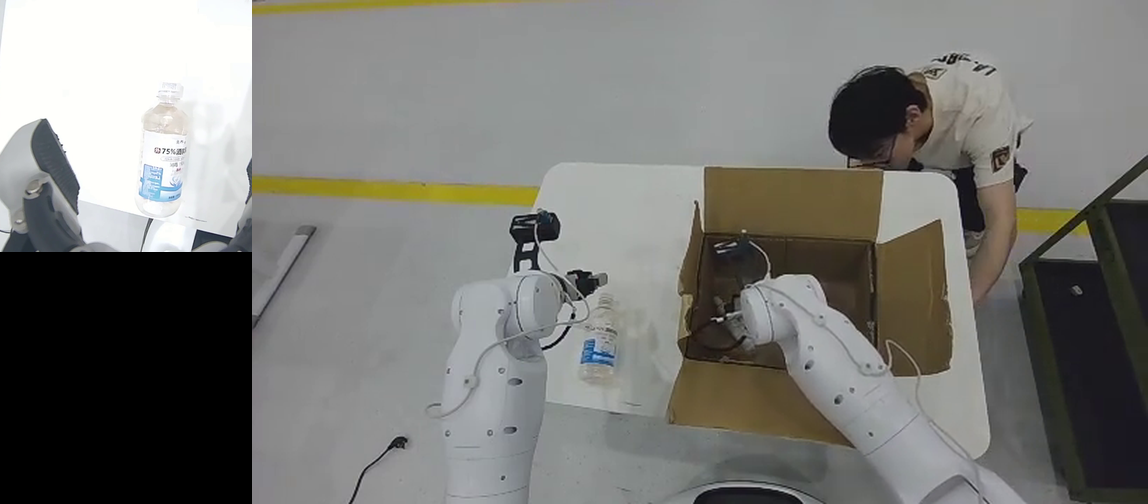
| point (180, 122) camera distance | 25.5 centimeters |
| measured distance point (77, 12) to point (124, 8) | 7.1 centimeters |
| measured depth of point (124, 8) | 29.3 centimeters |
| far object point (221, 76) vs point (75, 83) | point (75, 83) |
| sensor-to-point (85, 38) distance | 31.4 centimeters |
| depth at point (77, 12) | 31.0 centimeters |
